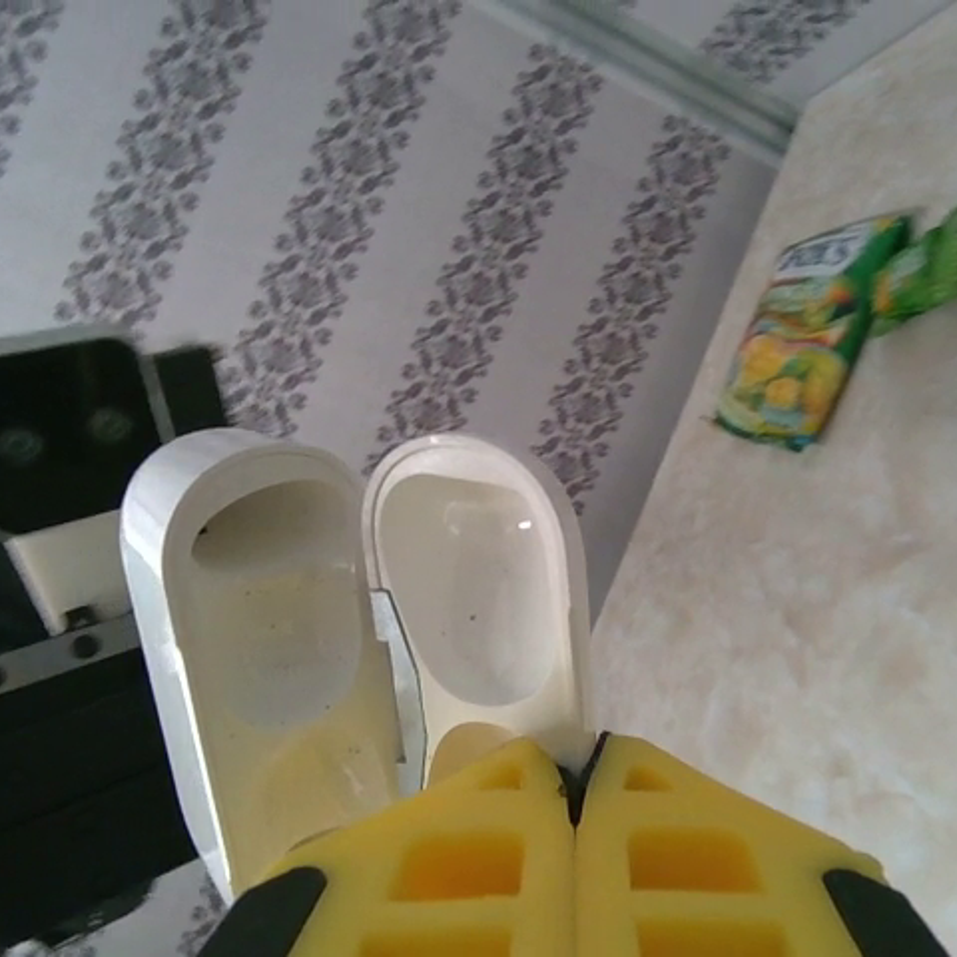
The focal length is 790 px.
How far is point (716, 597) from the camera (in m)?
0.509
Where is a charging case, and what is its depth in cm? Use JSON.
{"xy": [349, 638], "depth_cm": 10.8}
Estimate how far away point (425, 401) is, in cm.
70.1
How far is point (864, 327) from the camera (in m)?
0.448
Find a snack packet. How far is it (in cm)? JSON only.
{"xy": [806, 333], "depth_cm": 47.8}
